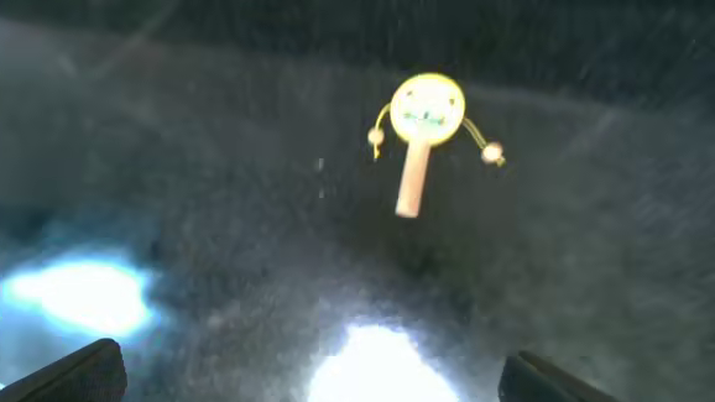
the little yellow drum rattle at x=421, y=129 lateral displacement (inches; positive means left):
-2.9
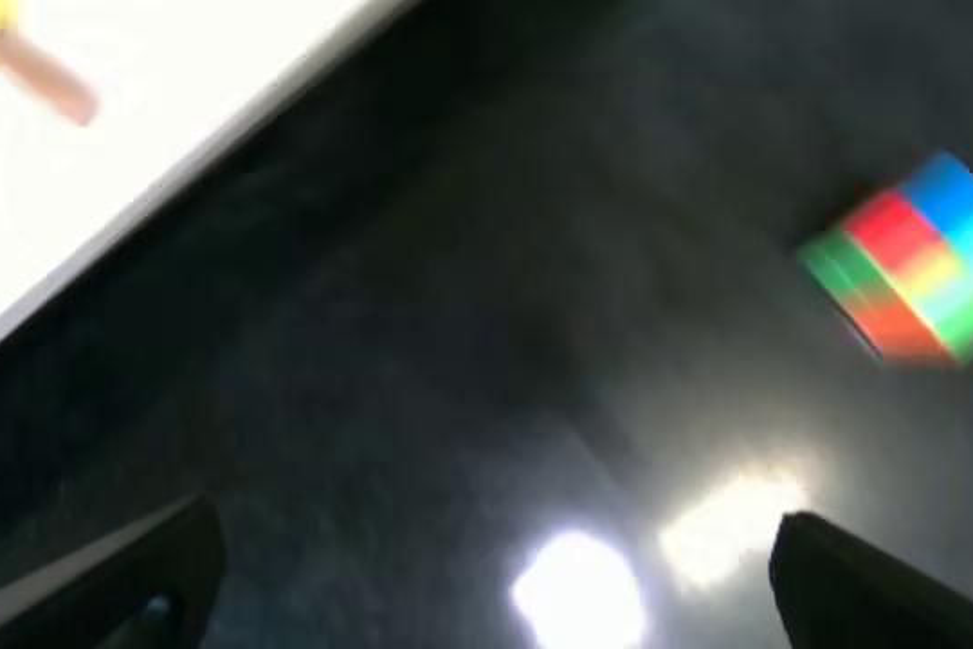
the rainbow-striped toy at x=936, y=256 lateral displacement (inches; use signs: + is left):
-6.3
